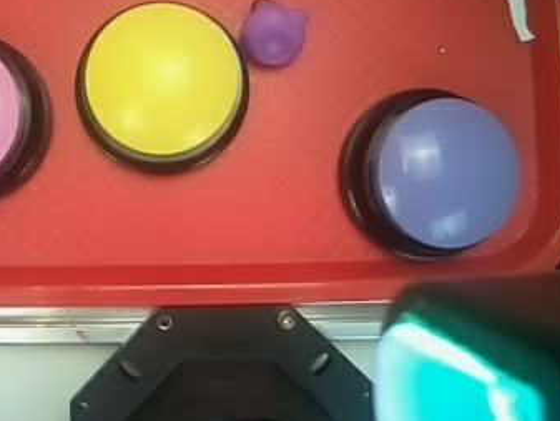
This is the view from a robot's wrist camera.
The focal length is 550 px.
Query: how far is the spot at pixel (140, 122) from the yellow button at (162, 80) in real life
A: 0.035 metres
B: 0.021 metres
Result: B
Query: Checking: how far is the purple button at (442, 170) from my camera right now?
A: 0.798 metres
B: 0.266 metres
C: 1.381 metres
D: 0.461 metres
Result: B
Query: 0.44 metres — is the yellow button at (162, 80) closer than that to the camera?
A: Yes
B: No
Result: A
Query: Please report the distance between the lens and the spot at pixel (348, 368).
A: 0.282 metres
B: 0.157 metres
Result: A
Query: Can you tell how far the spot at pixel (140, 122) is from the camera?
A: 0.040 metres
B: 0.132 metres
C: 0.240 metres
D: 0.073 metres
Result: C
